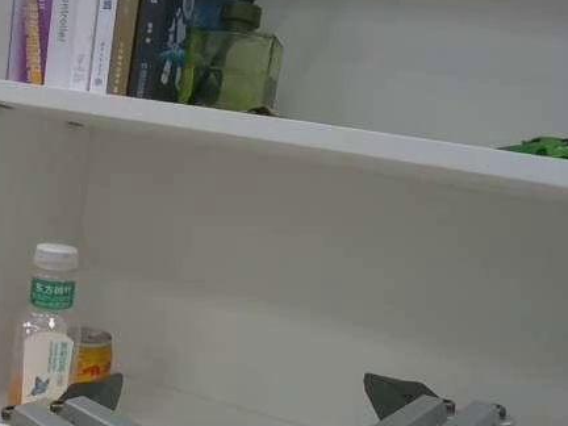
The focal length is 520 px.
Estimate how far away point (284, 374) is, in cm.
66.2
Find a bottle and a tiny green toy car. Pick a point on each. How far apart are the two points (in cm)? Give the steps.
Bottle: pixel (47, 329), depth ≈ 48.5 cm
Tiny green toy car: pixel (541, 142), depth ≈ 40.9 cm
Offset across the image ≈ 44.7 cm
Depth offset = 48.5 - 40.9 = 7.6 cm
Total distance = sqrt(offset across the image^2 + depth offset^2) = sqrt(44.7^2 + 7.6^2) = 45.3 cm
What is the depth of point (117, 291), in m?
0.71
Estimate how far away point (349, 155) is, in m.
0.41
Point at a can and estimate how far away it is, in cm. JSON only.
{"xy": [97, 342], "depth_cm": 58.6}
